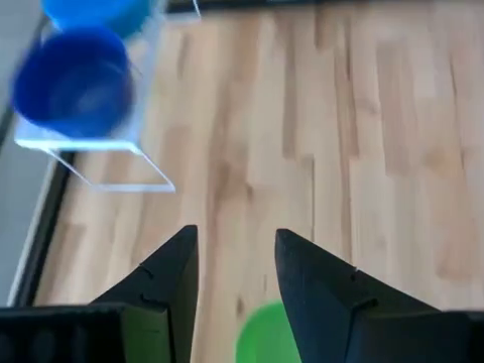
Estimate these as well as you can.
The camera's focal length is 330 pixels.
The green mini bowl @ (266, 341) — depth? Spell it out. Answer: Thirty-six centimetres
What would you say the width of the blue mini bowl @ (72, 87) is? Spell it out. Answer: Twelve centimetres
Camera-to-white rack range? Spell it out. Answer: Thirty-four centimetres
